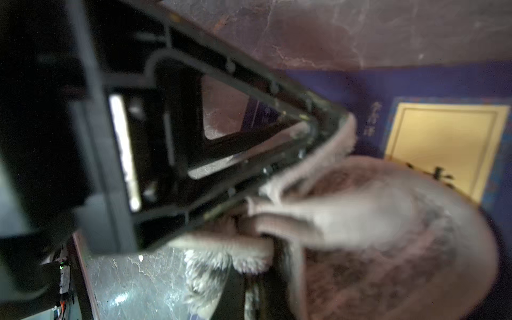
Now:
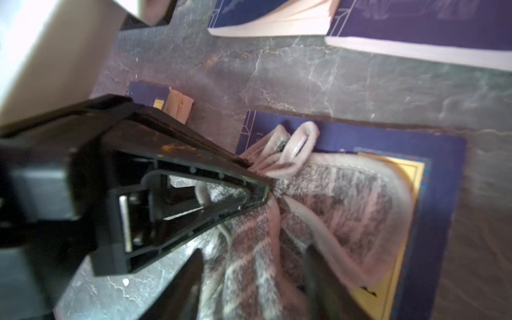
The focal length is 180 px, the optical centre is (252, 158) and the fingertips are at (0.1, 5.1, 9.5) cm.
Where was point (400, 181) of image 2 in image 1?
[467, 136]
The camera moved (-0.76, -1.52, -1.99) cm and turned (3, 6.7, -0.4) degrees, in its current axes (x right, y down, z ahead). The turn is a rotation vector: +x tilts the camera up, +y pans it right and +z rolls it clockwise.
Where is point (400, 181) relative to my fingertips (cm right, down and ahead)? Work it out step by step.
Same point in image 1: (467, 136)
Lens distortion: small
With the camera's turn undone = (467, 136) rotated by (-3, -6.7, 0.4) degrees = (421, 149)
Disparity in y = 149 - 181 = -32 px
Pixels from centre = 149 - 158 = -9 px
Depth = (focal length * move down - pixels from centre * move ahead) / disparity = (180 * (-1.52) - (-9) * (-1.99)) / (-32) = (-273.6 - 17.91) / (-32) = -291.51 / (-32) = 9.1 cm
Right of the camera = (x - centre x) * depth / focal length = (400 - 252) * 9.1 / 180 = 7.5 cm
Down from the camera = (y - centre y) * depth / focal length = (181 - 158) * 9.1 / 180 = 1.2 cm
From the fingertips = (right, down, depth) - fingertips = (7.5, 1.2, 9.1) - (0.1, 5.1, 9.5) = (7.4, -3.9, -0.4) cm
Would the fingertips close on that exact spot? no
